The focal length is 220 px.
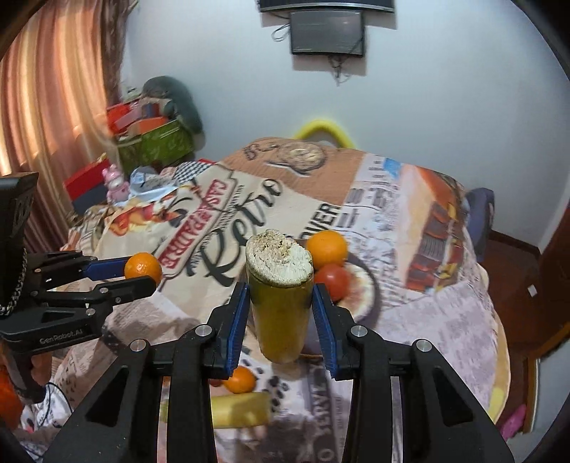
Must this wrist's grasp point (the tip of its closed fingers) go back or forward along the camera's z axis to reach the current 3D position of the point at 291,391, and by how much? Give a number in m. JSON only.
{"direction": "forward", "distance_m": 0.063}

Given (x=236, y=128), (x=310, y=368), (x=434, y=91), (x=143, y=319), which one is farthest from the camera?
(x=236, y=128)

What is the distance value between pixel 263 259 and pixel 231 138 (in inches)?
60.69

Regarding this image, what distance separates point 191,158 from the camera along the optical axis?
1614 mm

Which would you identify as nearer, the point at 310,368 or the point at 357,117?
the point at 310,368

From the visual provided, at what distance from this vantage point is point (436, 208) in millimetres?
381

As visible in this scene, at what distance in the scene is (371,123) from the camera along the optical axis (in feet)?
3.48

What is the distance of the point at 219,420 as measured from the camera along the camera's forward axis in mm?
147

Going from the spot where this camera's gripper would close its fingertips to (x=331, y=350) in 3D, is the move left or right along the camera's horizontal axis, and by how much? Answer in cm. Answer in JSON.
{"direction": "right", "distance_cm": 1.8}

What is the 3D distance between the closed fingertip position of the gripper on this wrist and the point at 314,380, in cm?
14.6

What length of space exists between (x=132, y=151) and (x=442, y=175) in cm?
170.8

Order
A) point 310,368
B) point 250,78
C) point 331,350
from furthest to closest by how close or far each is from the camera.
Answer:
point 250,78, point 310,368, point 331,350

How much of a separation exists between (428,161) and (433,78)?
0.51 m

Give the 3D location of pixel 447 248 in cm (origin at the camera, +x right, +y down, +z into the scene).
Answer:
(31.8, 2.4, 32.6)

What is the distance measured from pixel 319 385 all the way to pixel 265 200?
0.34m

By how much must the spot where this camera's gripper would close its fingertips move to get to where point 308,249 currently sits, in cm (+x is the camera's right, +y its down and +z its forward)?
(4.2, -1.7, 18.3)

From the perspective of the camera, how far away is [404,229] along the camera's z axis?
35.8 cm

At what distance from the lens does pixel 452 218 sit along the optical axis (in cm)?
38.5

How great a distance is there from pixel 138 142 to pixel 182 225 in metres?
1.24

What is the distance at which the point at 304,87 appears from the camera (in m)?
1.06

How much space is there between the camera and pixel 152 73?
3.957ft

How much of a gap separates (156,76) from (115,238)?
1.69 m

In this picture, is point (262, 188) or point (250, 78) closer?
point (262, 188)

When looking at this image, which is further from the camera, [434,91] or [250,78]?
[250,78]

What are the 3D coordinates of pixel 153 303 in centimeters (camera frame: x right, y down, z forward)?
(-18.4, 9.9, 27.7)

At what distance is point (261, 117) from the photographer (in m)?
1.27

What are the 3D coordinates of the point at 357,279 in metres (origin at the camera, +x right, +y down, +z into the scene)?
(0.107, 0.059, 0.280)
